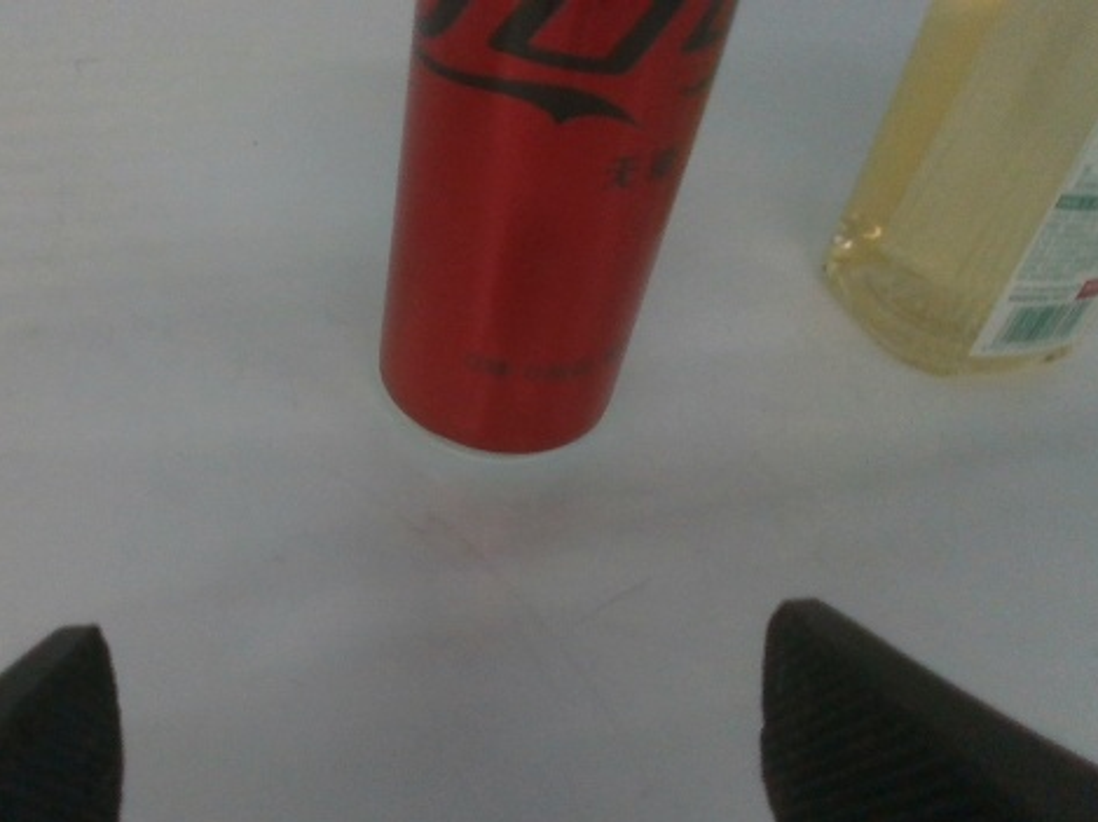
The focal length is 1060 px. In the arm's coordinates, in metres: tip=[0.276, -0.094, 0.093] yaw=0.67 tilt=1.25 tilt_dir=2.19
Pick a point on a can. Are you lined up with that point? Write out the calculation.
Can: pixel (539, 235)
Spot straight below the gripper: below the picture
Gap right in the picture ~ 0.022 m
Gap up in the picture ~ 0.102 m
Picture right, in the arm's axes = (cos(yaw), sin(yaw)) = (cos(0.67), sin(0.67)) = (0.784, 0.621)
Picture up, in the arm's axes = (-sin(yaw), cos(yaw)) = (-0.621, 0.784)
Move = gap right * picture right + gap up * picture up = 0.022 * (0.784, 0.621) + 0.102 * (-0.621, 0.784) = (-0.046, 0.094) m
Target = tip + move = (0.276, -0.094) + (-0.046, 0.094) = (0.230, 0.000) m
Distance to move = sqrt((-0.046)**2 + 0.094**2) = 0.105 m
Lined up (within 0.02 m)? 0.105 >= 0.02, so no
